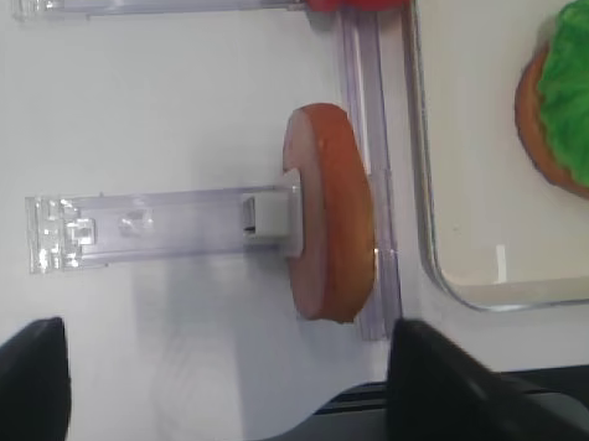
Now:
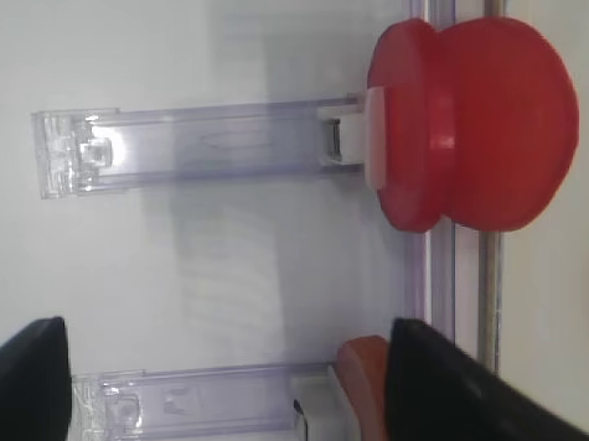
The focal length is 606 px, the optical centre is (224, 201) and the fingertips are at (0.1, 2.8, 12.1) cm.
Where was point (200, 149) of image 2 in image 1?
out of view
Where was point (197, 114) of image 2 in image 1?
out of view
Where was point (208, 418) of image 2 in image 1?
[165, 241]
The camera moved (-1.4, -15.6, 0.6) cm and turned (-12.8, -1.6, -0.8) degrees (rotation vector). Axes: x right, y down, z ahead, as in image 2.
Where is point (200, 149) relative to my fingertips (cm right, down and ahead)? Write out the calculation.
In image 1: out of view, so can't triangulate
Estimated depth ~ 27.8 cm
Right of the camera = (x - centre x) * depth / focal length = (200 - 224) * 27.8 / 606 = -1.1 cm
Down from the camera = (y - centre y) * depth / focal length = (149 - 201) * 27.8 / 606 = -2.4 cm
Offset = (right, down, depth) - fingertips = (-1.1, -2.4, 27.8) - (0.1, 2.8, 12.1) = (-1.2, -5.2, 15.7) cm
If I closed now, would that point be between the fingertips? no
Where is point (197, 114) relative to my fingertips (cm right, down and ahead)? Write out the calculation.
In image 1: out of view, so can't triangulate
Estimated depth ~ 27.5 cm
Right of the camera = (x - centre x) * depth / focal length = (197 - 224) * 27.5 / 606 = -1.2 cm
Down from the camera = (y - centre y) * depth / focal length = (114 - 201) * 27.5 / 606 = -3.9 cm
Offset = (right, down, depth) - fingertips = (-1.2, -3.9, 27.5) - (0.1, 2.8, 12.1) = (-1.3, -6.7, 15.4) cm
If I closed now, would that point be between the fingertips? no
